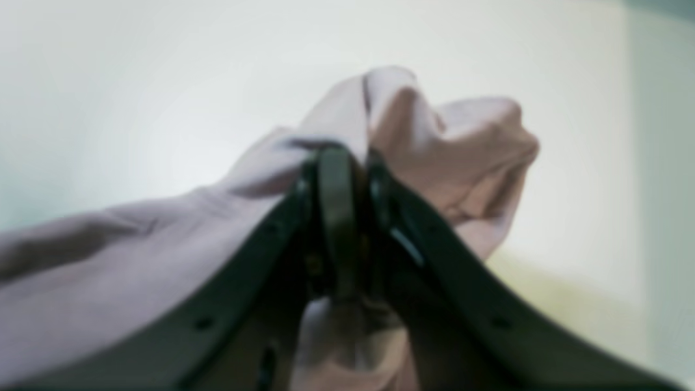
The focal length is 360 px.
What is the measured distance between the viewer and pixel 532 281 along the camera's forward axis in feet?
0.663

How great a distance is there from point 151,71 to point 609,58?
0.347 m

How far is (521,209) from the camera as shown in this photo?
0.220 meters

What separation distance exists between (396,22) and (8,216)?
306 millimetres

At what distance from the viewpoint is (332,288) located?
101 millimetres

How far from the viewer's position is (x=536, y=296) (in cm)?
19.9

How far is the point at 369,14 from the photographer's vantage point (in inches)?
11.45

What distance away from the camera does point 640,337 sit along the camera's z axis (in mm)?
188

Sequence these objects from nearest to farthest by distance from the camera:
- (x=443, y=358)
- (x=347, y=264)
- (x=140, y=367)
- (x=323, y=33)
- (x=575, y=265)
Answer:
1. (x=140, y=367)
2. (x=443, y=358)
3. (x=347, y=264)
4. (x=575, y=265)
5. (x=323, y=33)

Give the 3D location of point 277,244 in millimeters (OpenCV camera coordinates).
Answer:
(-15, 11, 79)

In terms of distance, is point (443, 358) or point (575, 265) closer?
point (443, 358)

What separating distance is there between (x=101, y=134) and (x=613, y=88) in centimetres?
36.9

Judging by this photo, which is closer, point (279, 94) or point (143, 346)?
point (143, 346)

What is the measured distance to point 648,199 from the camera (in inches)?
8.63

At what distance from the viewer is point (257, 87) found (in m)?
0.265

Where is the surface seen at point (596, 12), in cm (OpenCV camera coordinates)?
(20.2, -14.8, 28.5)

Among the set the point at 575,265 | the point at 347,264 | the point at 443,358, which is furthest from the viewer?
the point at 575,265

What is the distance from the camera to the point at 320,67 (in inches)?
10.64

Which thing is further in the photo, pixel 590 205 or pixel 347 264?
pixel 590 205

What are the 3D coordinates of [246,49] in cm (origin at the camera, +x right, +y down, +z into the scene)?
(-7.8, -11.3, 28.0)

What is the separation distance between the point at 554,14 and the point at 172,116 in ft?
1.008

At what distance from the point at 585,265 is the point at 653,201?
6.6cm

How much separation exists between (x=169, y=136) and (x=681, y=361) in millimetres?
337
